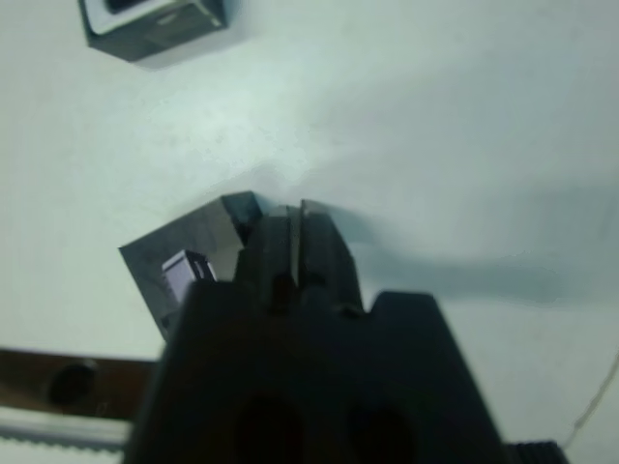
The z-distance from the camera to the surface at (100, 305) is 16 centimetres.
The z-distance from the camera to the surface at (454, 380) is 4 centimetres.
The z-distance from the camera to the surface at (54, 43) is 13 centimetres.
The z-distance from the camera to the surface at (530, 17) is 8 centimetres.
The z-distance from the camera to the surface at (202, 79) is 12 centimetres.
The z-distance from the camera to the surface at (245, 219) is 11 centimetres.
